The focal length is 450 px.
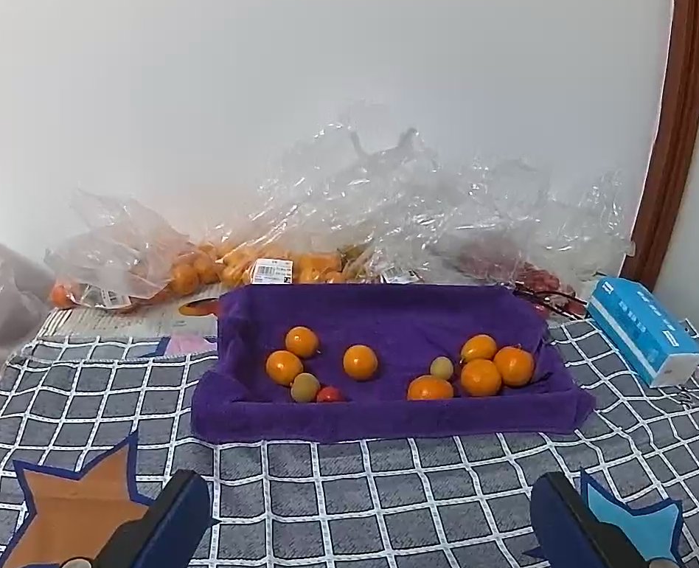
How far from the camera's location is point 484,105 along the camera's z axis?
2.010 feet

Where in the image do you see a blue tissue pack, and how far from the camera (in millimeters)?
(644,331), 454 millimeters

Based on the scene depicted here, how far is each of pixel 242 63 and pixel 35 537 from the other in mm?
578

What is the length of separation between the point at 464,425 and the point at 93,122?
2.025 feet

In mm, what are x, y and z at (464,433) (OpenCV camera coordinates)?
(103, 132, 382)

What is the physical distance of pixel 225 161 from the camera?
0.608 meters

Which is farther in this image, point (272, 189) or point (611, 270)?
point (611, 270)

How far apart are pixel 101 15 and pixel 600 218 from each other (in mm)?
776

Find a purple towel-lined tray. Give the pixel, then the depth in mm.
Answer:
(392,417), 369 mm

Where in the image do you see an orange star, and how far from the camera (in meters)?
(80, 512), 0.277 meters

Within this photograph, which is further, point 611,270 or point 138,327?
point 611,270

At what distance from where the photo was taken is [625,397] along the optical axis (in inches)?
16.45

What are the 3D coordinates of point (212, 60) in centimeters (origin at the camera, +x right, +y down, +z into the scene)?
(-18.3, -30.6, 54.2)

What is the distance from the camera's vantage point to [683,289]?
0.643 m

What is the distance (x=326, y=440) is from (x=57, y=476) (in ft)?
0.795

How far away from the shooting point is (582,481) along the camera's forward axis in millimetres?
330

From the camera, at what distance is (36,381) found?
403 mm

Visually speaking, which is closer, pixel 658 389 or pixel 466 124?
pixel 658 389

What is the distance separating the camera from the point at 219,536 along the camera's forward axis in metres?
0.278

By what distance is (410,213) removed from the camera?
1.878ft
